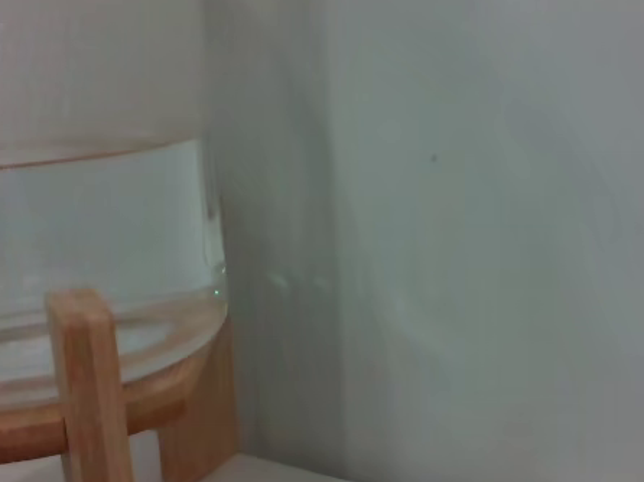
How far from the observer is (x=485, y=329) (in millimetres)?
379

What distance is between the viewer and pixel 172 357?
313mm

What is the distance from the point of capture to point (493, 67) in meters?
0.347

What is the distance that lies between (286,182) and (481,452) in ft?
0.510

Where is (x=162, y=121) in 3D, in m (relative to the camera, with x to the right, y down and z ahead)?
(-0.054, -0.041, 0.307)

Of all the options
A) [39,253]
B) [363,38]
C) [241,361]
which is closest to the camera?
[39,253]

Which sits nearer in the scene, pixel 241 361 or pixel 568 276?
pixel 568 276

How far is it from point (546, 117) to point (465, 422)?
145mm

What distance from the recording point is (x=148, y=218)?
0.304 metres

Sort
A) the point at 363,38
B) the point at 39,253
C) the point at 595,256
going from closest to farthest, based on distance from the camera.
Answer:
the point at 39,253 < the point at 595,256 < the point at 363,38

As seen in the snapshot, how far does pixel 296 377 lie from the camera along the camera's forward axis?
0.445 m

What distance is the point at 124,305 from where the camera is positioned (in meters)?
0.303

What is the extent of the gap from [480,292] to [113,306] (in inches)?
6.20

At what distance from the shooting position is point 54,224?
0.948ft

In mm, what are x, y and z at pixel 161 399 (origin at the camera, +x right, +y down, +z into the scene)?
(-54, 53, 298)

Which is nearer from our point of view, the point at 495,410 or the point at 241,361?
the point at 495,410

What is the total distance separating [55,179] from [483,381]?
20.3 centimetres

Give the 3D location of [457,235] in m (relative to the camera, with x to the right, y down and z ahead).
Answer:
(0.058, -0.002, 0.375)

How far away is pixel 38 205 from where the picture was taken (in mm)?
286

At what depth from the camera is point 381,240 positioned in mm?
397

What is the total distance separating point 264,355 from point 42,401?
0.175 meters

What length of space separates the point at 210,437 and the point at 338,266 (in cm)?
11.5

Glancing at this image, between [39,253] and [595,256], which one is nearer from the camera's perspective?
[39,253]
